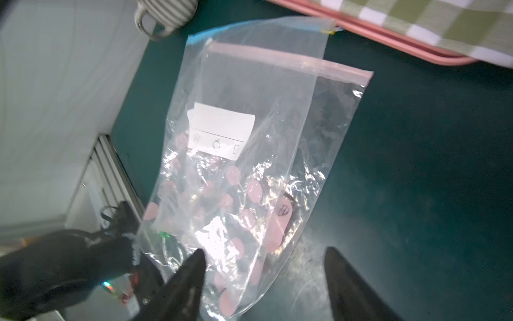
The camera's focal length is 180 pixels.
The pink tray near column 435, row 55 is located two hundred nine millimetres from the end effector's fingertips.
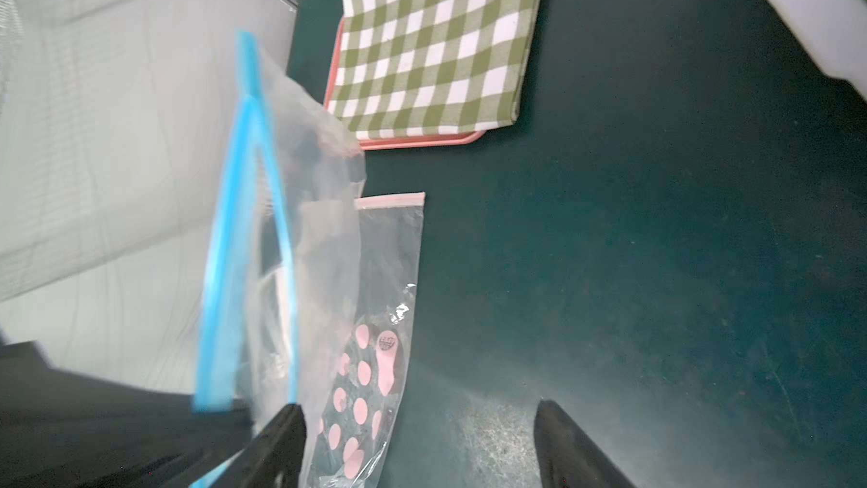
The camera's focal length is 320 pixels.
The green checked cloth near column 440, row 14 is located four hundred eighteen millimetres from the end effector's fingertips.
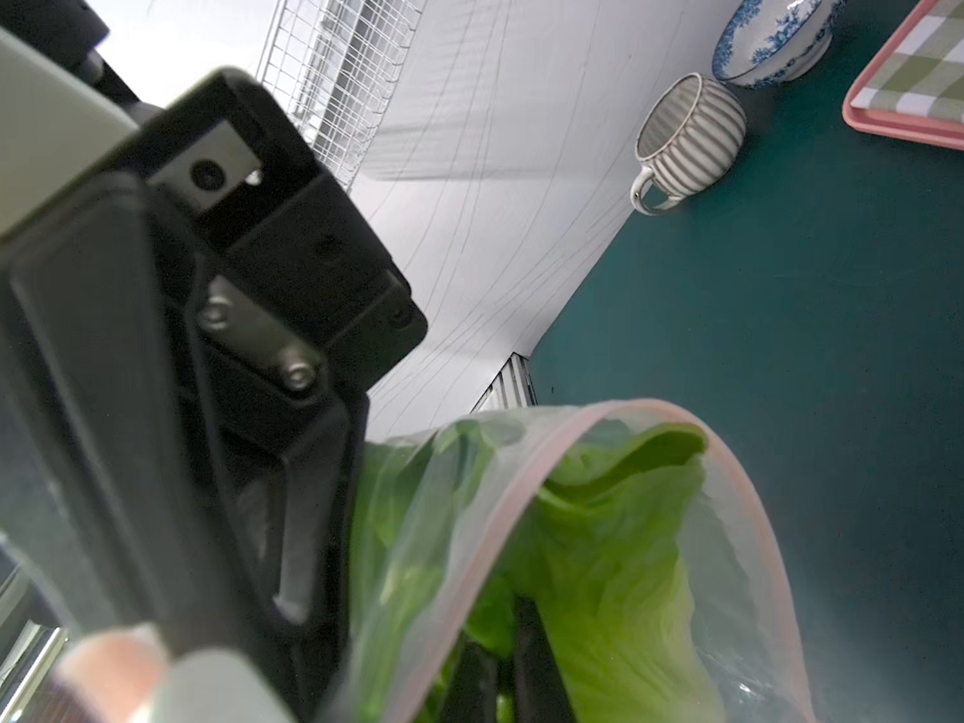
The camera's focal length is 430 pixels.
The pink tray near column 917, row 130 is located four hundred twelve millimetres from the end effector's fingertips.
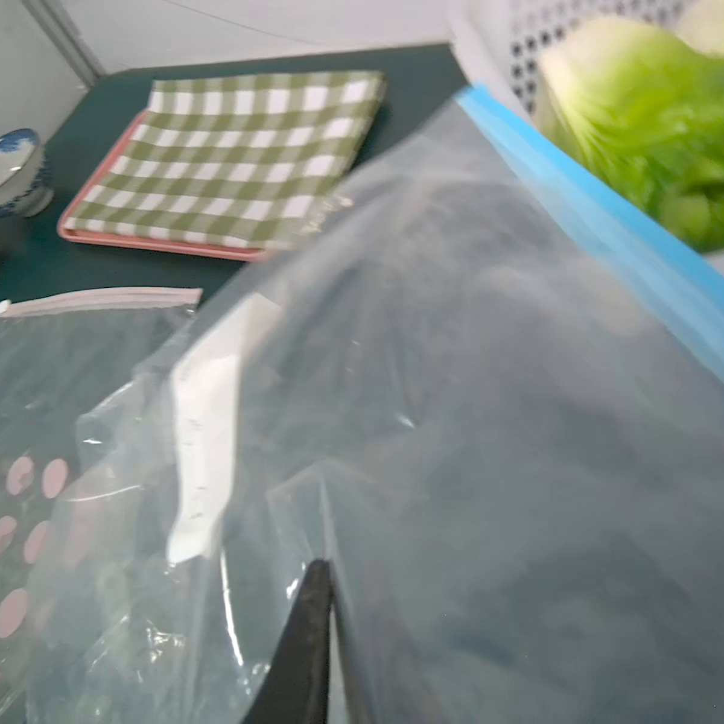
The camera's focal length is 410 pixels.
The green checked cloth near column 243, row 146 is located four hundred forty-two millimetres from the end effector's fingertips.
